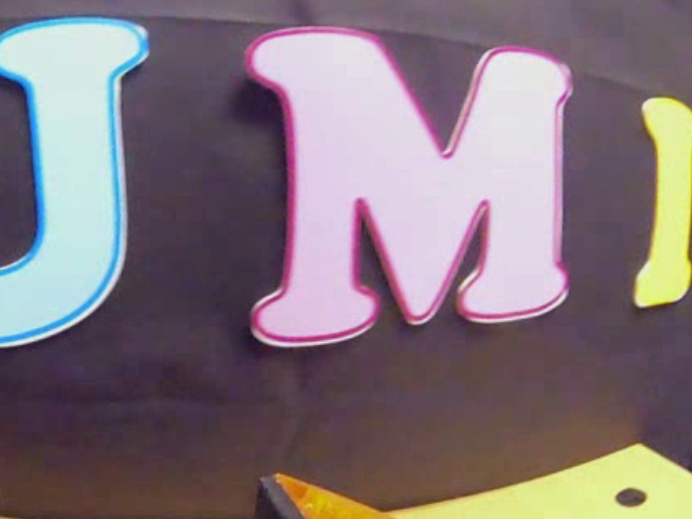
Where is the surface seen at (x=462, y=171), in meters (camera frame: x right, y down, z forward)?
(0.111, -0.086, 0.470)

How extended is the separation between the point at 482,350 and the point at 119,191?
15.86 inches

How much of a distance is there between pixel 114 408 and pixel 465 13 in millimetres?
551

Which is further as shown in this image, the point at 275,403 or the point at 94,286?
the point at 275,403

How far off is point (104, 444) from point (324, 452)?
22.4 cm

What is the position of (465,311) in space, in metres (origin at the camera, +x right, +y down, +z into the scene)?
(0.123, 0.057, 0.519)

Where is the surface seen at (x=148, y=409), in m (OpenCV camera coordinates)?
(-0.169, 0.158, 0.435)

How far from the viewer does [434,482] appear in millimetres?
595

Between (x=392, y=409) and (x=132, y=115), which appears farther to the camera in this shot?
(x=392, y=409)

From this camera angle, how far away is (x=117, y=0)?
0.359 metres

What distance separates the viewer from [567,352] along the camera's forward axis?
1.959 feet

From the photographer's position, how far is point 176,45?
15.00 inches

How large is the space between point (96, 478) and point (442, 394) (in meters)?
0.373

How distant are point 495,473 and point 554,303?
0.855 feet

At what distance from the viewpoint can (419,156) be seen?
454mm

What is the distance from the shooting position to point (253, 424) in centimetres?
47.8

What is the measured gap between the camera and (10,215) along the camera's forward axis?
0.347 metres

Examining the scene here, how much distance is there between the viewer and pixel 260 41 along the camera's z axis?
40.3 centimetres

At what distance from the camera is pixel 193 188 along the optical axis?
0.397 m

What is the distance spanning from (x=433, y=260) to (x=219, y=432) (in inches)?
10.54
